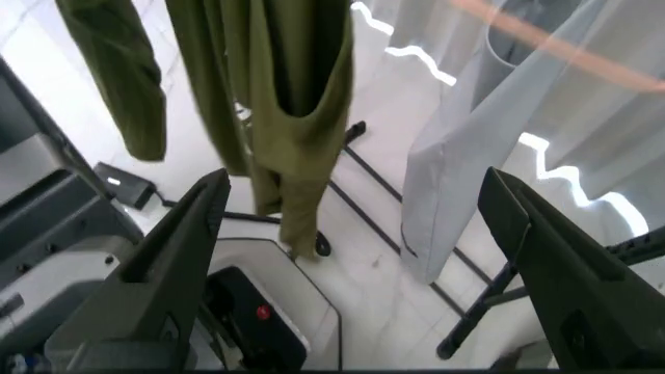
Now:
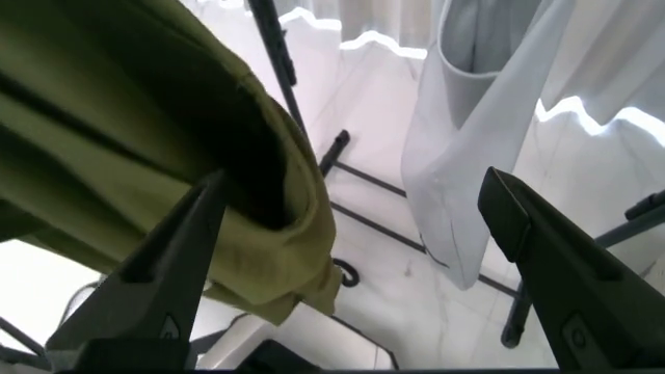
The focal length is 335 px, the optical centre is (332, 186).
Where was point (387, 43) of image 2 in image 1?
[427, 62]
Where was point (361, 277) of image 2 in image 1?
[332, 252]
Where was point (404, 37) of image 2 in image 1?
[445, 62]
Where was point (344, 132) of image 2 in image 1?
[362, 123]
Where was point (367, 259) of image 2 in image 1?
[343, 238]
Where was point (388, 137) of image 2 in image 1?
[399, 142]
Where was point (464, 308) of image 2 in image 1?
[415, 311]
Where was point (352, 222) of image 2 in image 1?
[341, 203]
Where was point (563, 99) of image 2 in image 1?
[564, 165]
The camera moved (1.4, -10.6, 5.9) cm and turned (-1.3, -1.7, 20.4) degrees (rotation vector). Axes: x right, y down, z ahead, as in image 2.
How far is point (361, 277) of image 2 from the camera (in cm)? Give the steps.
Same point in image 1: (332, 252)
Lens distortion: small
Corrected for the turn = (332, 252) rotated by (1.3, 1.7, -20.4) degrees = (363, 239)
Disparity in y = 239 - 277 = -38 px
Pixels from centre = 239 - 186 = 53 px
Depth = (focal length * move down - pixels from centre * move ahead) / disparity = (335 * (-10.6) - 53 * 5.9) / (-38) = (-3551 - 312.7) / (-38) = -3863.7 / (-38) = 101.7 cm
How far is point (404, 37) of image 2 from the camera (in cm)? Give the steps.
Same point in image 1: (445, 62)
Lens distortion: small
Corrected for the turn = (445, 62) rotated by (1.3, 1.7, -20.4) degrees = (404, 18)
Disparity in y = 18 - 37 = -19 px
Pixels from centre = 18 - 186 = -168 px
Depth = (focal length * move down - pixels from centre * move ahead) / disparity = (335 * (-10.6) - (-168) * 5.9) / (-19) = (-3551 - (-991.2)) / (-19) = -2559.8 / (-19) = 134.7 cm
